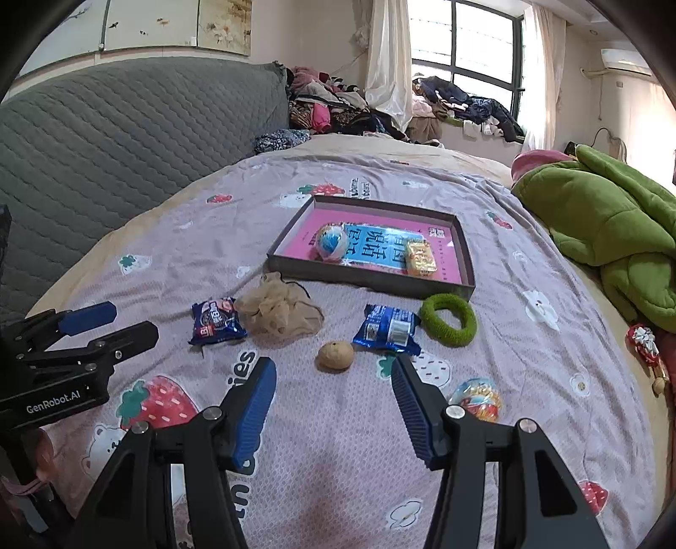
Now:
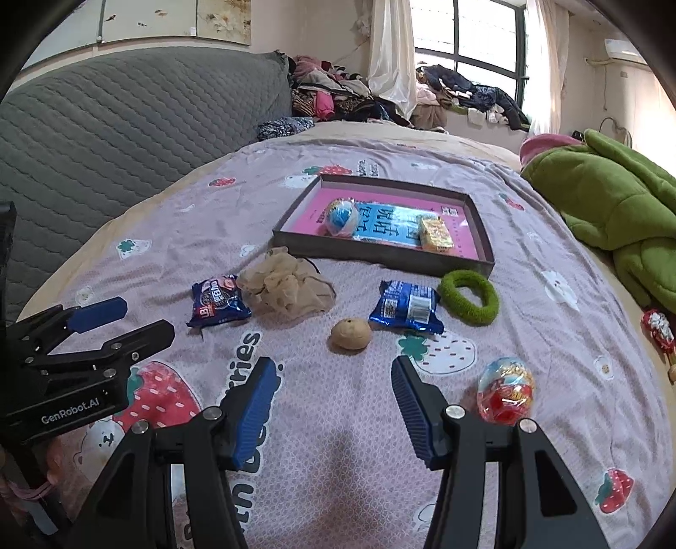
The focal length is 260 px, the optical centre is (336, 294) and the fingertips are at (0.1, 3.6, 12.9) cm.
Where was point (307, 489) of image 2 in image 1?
[294, 489]
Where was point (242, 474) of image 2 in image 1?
[239, 476]
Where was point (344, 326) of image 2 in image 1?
[329, 349]
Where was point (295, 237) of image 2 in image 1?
[287, 261]
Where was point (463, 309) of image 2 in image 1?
[441, 332]
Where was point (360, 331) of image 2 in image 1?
[343, 354]
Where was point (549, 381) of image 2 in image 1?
[522, 398]
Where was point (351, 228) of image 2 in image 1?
[340, 252]
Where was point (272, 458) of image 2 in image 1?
[265, 462]
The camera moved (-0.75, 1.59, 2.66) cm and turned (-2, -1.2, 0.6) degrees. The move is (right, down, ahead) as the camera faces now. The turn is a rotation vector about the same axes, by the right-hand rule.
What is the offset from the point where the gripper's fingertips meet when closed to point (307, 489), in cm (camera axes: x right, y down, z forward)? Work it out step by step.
Match in image 1: (294, 489)
Lens distortion: too large to triangulate
Depth by eye ≈ 13.2 cm
Right of the camera ≈ -1.8 cm
Down from the camera ≈ 12.6 cm
Offset = (right, down, depth) - fingertips = (-1.8, 12.6, 13.2) - (0.1, 3.6, 12.9) = (-1.9, 9.0, 0.3) cm
Between the fingers? no
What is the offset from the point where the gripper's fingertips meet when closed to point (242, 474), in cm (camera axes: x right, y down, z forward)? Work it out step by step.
Match in image 1: (239, 476)
Lens distortion: too large to triangulate
Depth by eye ≈ 13.9 cm
Right of the camera ≈ -6.4 cm
Down from the camera ≈ 12.4 cm
Offset = (right, down, depth) - fingertips = (-6.4, 12.4, 13.9) - (0.1, 3.6, 12.9) = (-6.5, 8.8, 1.0) cm
Between the fingers? no
